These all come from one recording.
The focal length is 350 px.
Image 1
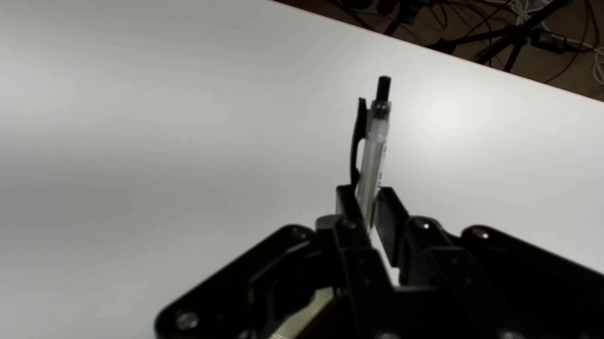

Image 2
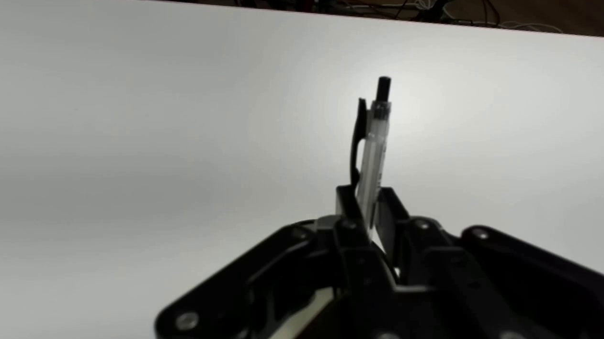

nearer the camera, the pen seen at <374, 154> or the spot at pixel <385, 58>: the pen seen at <374, 154>
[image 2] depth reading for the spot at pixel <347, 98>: 35 centimeters
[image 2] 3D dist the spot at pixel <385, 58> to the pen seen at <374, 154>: 26 centimeters
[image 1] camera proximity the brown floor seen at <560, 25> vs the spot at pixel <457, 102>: the spot at pixel <457, 102>
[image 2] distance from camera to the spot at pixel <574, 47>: 46 centimeters
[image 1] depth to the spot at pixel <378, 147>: 16 centimeters
